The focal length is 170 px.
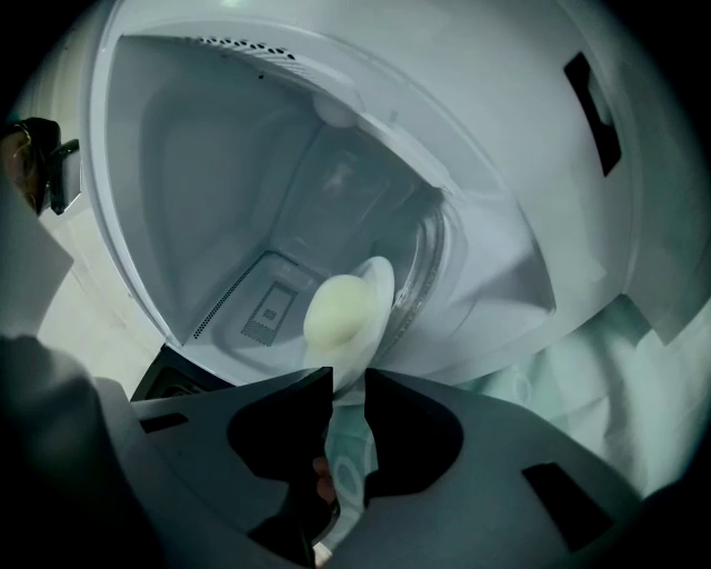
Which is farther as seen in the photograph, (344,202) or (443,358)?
(344,202)

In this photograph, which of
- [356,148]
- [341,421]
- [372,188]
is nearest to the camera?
[341,421]

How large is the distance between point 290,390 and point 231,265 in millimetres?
258

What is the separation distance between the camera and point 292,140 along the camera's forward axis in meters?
0.178

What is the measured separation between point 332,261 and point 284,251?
0.364ft

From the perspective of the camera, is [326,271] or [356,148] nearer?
[356,148]

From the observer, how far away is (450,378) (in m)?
0.090

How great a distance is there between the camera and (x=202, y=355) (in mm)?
174

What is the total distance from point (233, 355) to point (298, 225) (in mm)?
255

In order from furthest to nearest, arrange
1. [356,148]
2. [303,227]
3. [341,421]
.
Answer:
[303,227] > [356,148] > [341,421]

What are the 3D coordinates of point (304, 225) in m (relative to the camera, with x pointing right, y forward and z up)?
(-0.095, 0.311, 0.116)

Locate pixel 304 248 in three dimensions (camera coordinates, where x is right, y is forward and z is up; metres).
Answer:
(-0.105, 0.350, 0.078)

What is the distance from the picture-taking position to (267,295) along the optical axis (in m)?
0.314

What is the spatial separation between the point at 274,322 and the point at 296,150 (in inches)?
11.44

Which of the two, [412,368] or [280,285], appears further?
[280,285]

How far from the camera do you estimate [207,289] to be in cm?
19.5

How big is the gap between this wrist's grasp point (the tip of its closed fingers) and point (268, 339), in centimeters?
21.8

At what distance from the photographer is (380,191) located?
0.246 metres

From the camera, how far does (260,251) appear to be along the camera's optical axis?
324 millimetres

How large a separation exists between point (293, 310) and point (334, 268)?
0.420 ft

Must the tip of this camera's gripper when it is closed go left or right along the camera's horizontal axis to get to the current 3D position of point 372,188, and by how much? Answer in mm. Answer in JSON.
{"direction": "right", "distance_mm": 38}

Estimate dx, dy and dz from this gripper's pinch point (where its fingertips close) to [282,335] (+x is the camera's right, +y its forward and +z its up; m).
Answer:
(-0.122, 0.180, -0.040)

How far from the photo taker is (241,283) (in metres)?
0.272

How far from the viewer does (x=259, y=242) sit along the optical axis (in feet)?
0.995

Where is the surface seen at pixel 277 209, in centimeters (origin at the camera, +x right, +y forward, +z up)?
(-14.3, 28.4, 14.1)

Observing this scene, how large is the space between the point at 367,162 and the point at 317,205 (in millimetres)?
113

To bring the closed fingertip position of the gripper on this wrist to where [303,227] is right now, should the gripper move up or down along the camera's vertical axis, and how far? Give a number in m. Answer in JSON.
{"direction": "up", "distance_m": 0.166}
